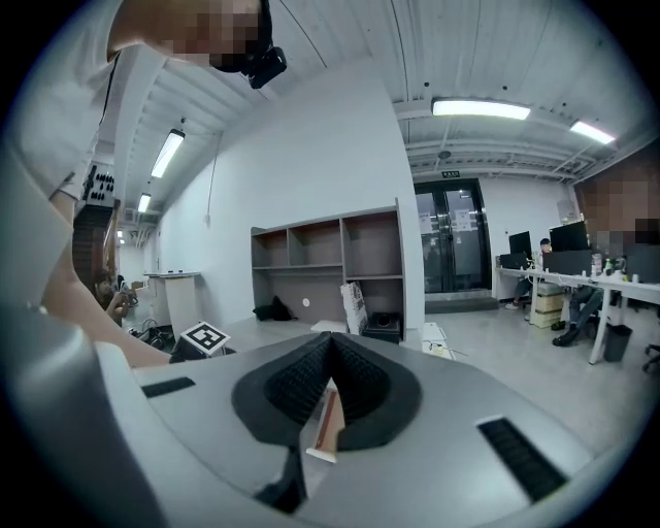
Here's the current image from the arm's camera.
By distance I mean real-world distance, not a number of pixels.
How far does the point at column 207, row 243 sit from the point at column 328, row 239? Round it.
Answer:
Around 1.5 m
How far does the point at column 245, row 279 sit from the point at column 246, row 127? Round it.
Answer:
Around 1.6 m
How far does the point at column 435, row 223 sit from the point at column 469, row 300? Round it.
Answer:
Around 1.8 m
